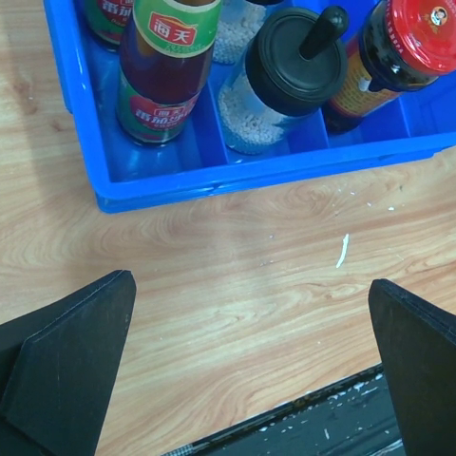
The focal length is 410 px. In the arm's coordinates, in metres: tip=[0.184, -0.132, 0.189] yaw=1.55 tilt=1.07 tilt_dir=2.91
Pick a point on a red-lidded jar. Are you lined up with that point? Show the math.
Red-lidded jar: at (408, 47)
Going straight down, the gripper lands at: (169, 290)
Gap right in the image ≈ 0.114 m
Gap up in the image ≈ 0.146 m
Image right, in the arm's axes = (cos(yaw), sin(yaw)) = (cos(1.55), sin(1.55)) = (0.021, 1.000)
Image up, in the arm's axes = (-sin(yaw), cos(yaw)) = (-1.000, 0.021)
Move = gap right × image right + gap up × image up = 0.114 × (0.021, 1.000) + 0.146 × (-1.000, 0.021) = (-0.144, 0.117) m
Goal = tip + move = (0.184, -0.132) + (-0.144, 0.117) = (0.040, -0.015) m
Distance to move = √((-0.144)² + 0.117²) = 0.186 m
Lined up (within 0.02 m)? 0.186 ≥ 0.02, so no
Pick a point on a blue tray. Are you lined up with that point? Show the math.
Blue tray: at (444, 116)
Going straight down, the gripper lands at: (169, 290)
Gap right in the image ≈ 0.253 m
Gap up in the image ≈ 0.173 m
Image right, in the arm's axes = (cos(yaw), sin(yaw)) = (cos(1.55), sin(1.55)) = (0.021, 1.000)
Image up, in the arm's axes = (-sin(yaw), cos(yaw)) = (-1.000, 0.021)
Move = gap right × image right + gap up × image up = 0.253 × (0.021, 1.000) + 0.173 × (-1.000, 0.021) = (-0.168, 0.257) m
Goal = tip + move = (0.184, -0.132) + (-0.168, 0.257) = (0.016, 0.125) m
Distance to move = √((-0.168)² + 0.257²) = 0.307 m
Lined up (within 0.02 m)? 0.307 ≥ 0.02, so no
